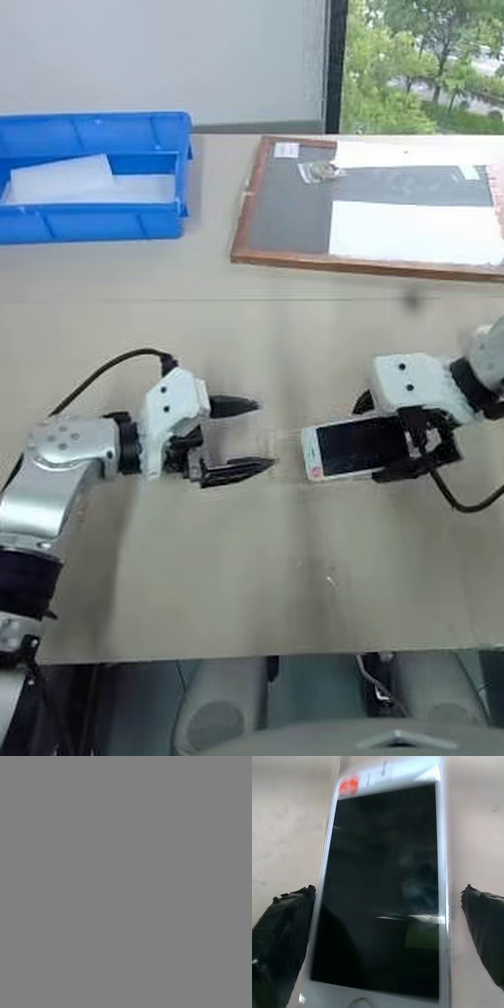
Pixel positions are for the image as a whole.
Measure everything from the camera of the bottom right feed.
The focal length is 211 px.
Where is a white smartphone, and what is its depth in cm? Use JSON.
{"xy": [383, 891], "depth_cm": 8.9}
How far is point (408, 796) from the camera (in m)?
0.099
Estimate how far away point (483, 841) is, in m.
0.108
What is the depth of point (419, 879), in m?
0.086
